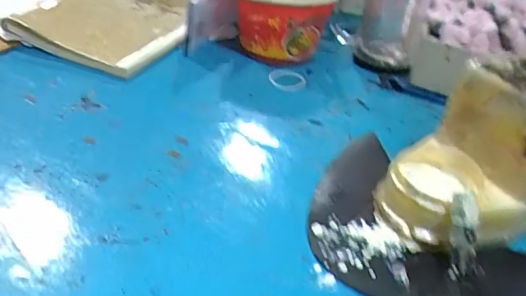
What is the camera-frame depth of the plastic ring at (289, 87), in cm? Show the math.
Edges: (268, 78), (306, 82)
True size across the line of sight ≈ 4.8 cm
Apparent size = sqrt((306 - 268)^2 + (82 - 78)^2) = 38 px
Focal length ≈ 470 px
Distance = focal length * true size / apparent size = 470 * 4.8 / 38 = 59.4 cm
